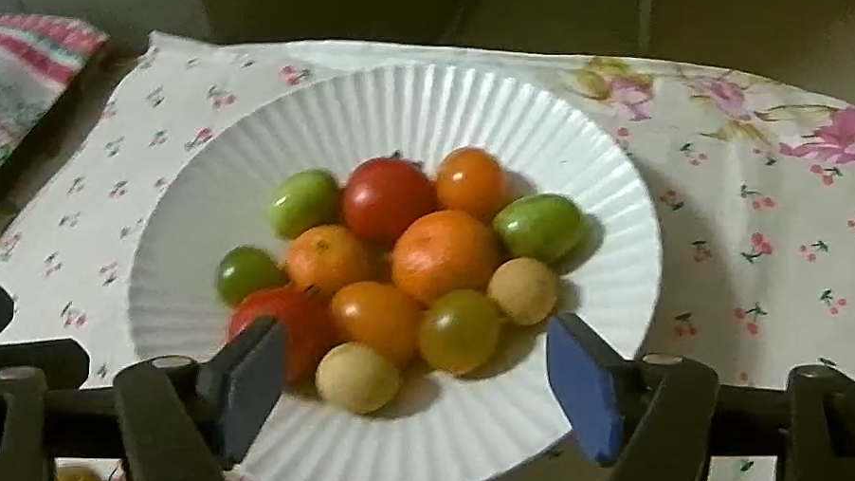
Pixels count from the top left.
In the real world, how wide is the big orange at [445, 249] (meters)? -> 0.042 meters.
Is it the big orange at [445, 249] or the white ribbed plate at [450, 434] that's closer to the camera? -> The white ribbed plate.
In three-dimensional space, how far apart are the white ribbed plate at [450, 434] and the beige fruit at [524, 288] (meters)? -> 0.058 meters.
